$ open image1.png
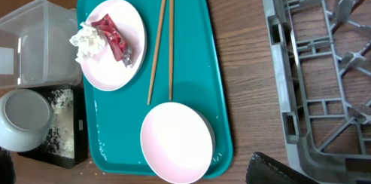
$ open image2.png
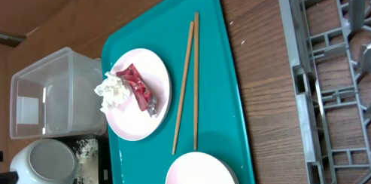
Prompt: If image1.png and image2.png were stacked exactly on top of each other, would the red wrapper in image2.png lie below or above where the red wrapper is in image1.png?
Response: Below.

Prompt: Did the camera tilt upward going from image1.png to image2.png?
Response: Yes.

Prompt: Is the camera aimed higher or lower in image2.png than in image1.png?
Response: Higher.

